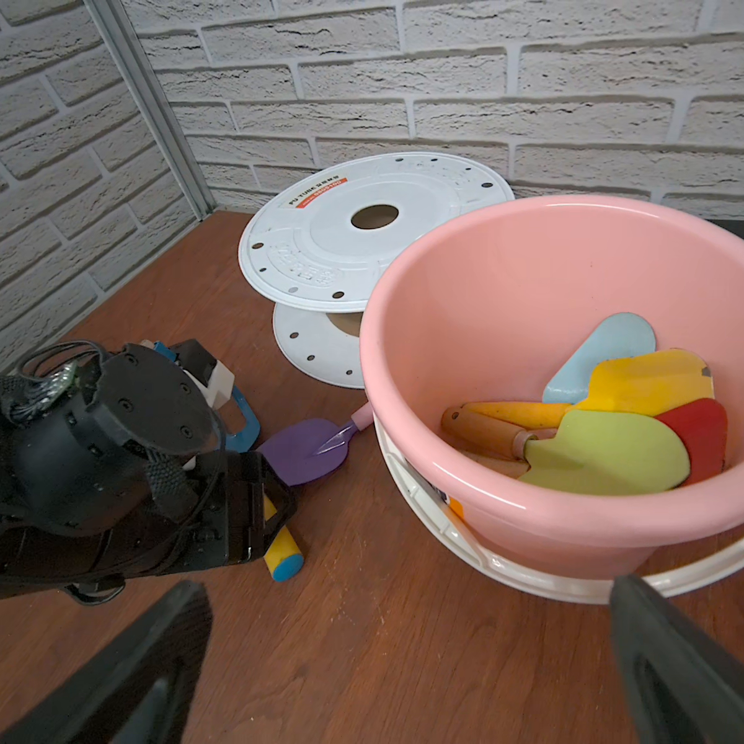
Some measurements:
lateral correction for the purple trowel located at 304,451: left
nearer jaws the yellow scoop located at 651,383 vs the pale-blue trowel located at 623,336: the yellow scoop
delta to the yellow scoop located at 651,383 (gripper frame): 142 mm to the right, 32 mm down and 156 mm forward
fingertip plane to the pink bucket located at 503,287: 241 mm
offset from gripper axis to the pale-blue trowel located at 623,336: 150 mm to the right and 28 mm down
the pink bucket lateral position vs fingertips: 67 mm to the right
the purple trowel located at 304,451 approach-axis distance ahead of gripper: 252 mm
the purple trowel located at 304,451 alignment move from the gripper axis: 101 mm to the left and 152 mm down
